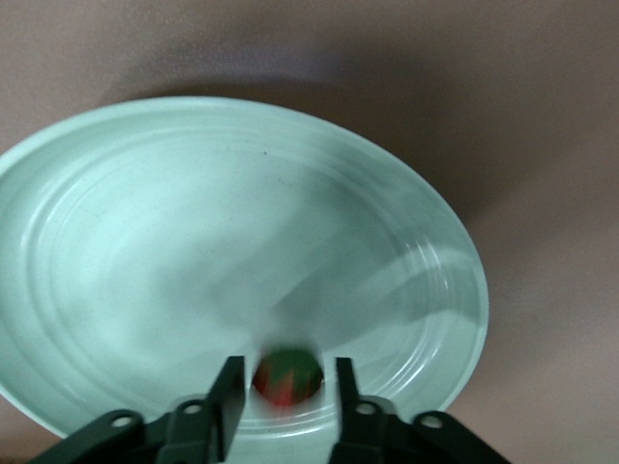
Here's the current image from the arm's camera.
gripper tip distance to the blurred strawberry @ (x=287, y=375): 0.7 inches
